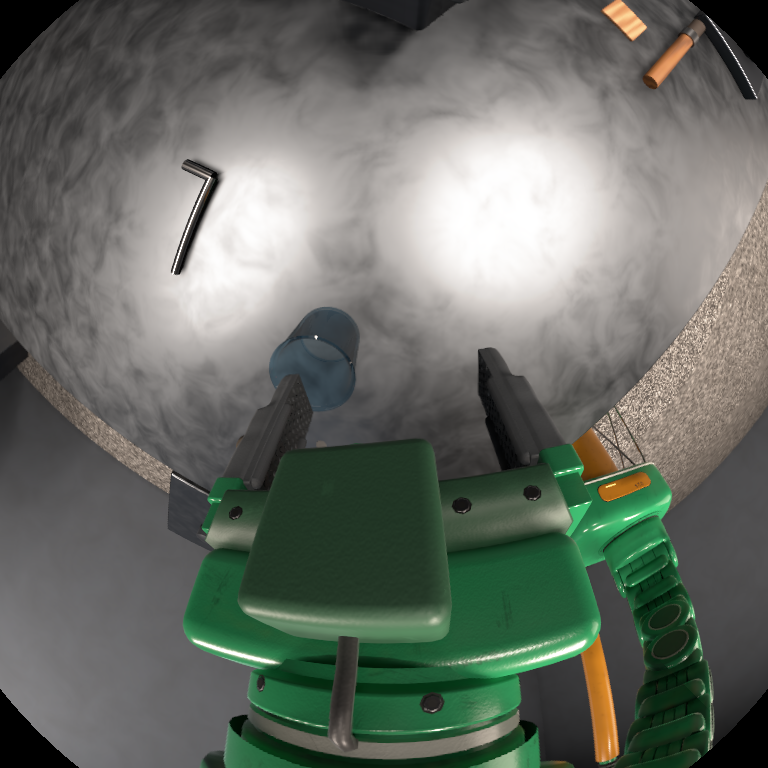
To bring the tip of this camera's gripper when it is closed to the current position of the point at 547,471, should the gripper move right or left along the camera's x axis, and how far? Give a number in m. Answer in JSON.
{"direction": "right", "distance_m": 0.039}

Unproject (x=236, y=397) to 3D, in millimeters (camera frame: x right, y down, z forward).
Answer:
(-188, 17, 345)

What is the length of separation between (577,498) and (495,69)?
1.068ft

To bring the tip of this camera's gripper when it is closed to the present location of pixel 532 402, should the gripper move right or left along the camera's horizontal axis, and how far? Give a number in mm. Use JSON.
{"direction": "right", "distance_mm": 54}

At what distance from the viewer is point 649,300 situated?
0.25 meters

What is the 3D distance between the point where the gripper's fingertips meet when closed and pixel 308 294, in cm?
16.3

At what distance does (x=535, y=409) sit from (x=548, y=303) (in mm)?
227

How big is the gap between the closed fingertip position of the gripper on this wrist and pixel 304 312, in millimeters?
166

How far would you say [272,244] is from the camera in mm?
245

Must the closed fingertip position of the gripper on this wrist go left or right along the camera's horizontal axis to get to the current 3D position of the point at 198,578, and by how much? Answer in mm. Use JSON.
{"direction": "left", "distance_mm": 50}

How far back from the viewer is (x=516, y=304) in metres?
0.27

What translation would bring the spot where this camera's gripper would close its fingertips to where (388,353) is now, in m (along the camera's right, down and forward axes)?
(0.001, -0.031, 0.150)

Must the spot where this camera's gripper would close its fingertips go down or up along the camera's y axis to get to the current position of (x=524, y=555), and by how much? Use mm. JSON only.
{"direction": "down", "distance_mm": 36}

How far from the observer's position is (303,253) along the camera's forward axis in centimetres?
25.1

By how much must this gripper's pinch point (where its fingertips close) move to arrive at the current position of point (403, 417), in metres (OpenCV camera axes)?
(0.020, 0.041, 0.197)

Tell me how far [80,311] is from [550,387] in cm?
67.8

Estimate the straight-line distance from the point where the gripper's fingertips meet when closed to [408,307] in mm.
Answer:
143

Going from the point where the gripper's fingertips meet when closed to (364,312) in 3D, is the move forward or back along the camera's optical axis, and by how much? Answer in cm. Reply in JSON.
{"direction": "forward", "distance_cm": 12.5}

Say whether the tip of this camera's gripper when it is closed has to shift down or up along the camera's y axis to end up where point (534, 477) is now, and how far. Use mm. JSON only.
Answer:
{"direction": "down", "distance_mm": 24}

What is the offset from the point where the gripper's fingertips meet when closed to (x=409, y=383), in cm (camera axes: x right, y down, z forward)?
(2.5, 0.0, 17.0)
